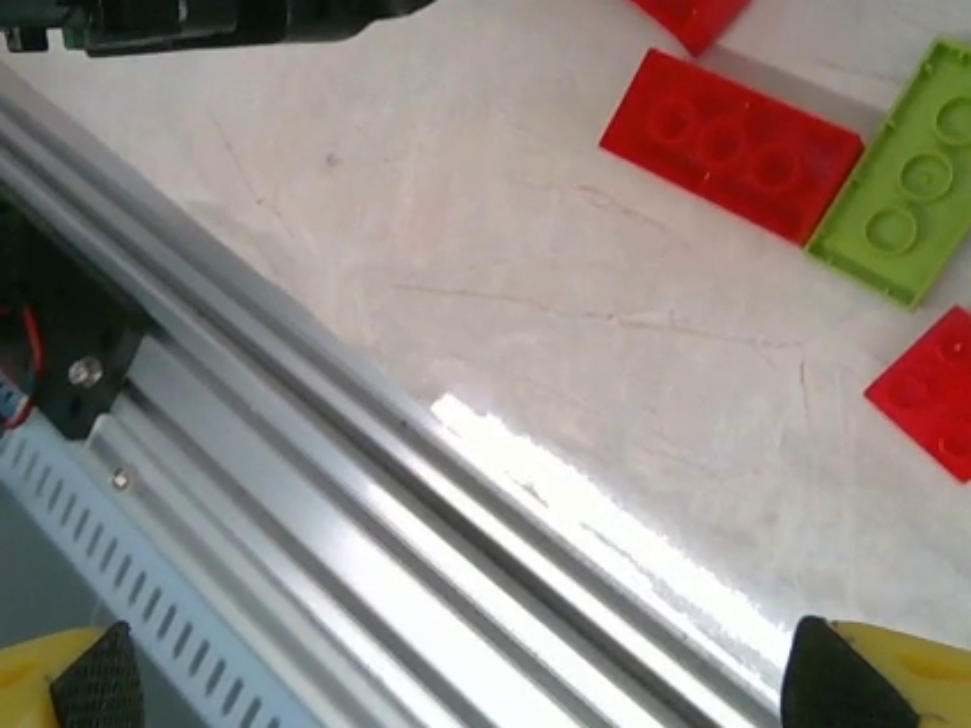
From the viewpoint of someone looking out from the camera, is the green plate @ (x=933, y=173) on their right or left?
Answer:
Right
Which half of the photo should I crop off to remove the small red plate @ (x=965, y=389), left or right?
Answer:
Right
